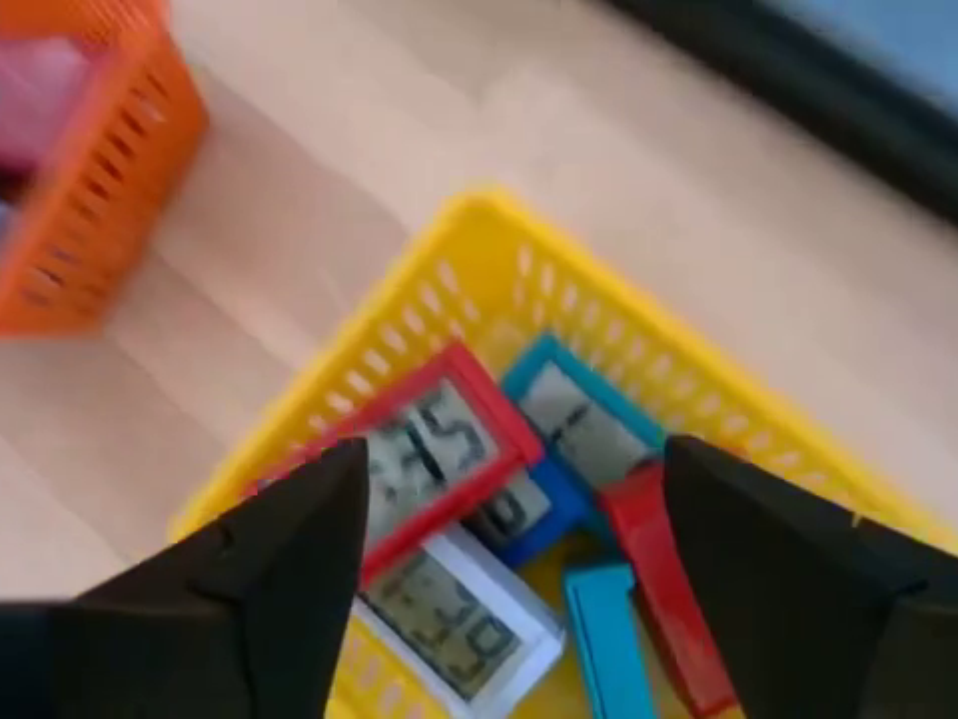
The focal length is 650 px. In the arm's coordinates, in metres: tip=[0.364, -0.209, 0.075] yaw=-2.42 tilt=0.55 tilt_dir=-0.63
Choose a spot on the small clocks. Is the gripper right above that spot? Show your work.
Small clocks: at (448, 450)
Spot straight below the gripper: (532, 467)
Error right in the picture ≈ -0.020 m
Error up in the picture ≈ 0.004 m
Picture right, in the arm's axes = (cos(yaw), sin(yaw)) = (cos(-2.42), sin(-2.42)) = (-0.751, -0.661)
Picture up, in the arm's axes = (-sin(yaw), cos(yaw)) = (0.661, -0.751)
Move = error right * picture right + error up * picture up = -0.020 * (-0.751, -0.661) + 0.004 * (0.661, -0.751) = (0.018, 0.010) m
New position = tip + move = (0.364, -0.209) + (0.018, 0.010) = (0.382, -0.199) m
Length of the move = sqrt(0.018^2 + 0.010^2) = 0.021 m
Lined up (within 0.02 m)? 0.021 >= 0.02, so no
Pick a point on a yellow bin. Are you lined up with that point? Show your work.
Yellow bin: at (485, 248)
Spot straight below the gripper: (532, 467)
Error right in the picture ≈ -0.011 m
Error up in the picture ≈ 0.055 m
Picture right, in the arm's axes = (cos(yaw), sin(yaw)) = (cos(-2.42), sin(-2.42)) = (-0.751, -0.661)
Picture up, in the arm's axes = (-sin(yaw), cos(yaw)) = (0.661, -0.751)
Move = error right * picture right + error up * picture up = -0.011 * (-0.751, -0.661) + 0.055 * (0.661, -0.751) = (0.045, -0.034) m
New position = tip + move = (0.364, -0.209) + (0.045, -0.034) = (0.409, -0.243) m
Length of the move = sqrt(0.045^2 + (-0.034)^2) = 0.056 m
Lined up (within 0.02 m)? 0.056 >= 0.02, so no
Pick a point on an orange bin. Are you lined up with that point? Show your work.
Orange bin: at (16, 168)
Spot straight below the gripper: (532, 467)
Error right in the picture ≈ -0.161 m
Error up in the picture ≈ 0.094 m
Picture right, in the arm's axes = (cos(yaw), sin(yaw)) = (cos(-2.42), sin(-2.42)) = (-0.751, -0.661)
Picture up, in the arm's axes = (-sin(yaw), cos(yaw)) = (0.661, -0.751)
Move = error right * picture right + error up * picture up = -0.161 * (-0.751, -0.661) + 0.094 * (0.661, -0.751) = (0.183, 0.036) m
New position = tip + move = (0.364, -0.209) + (0.183, 0.036) = (0.547, -0.173) m
Length of the move = sqrt(0.183^2 + 0.036^2) = 0.187 m
Lined up (within 0.02 m)? 0.187 >= 0.02, so no
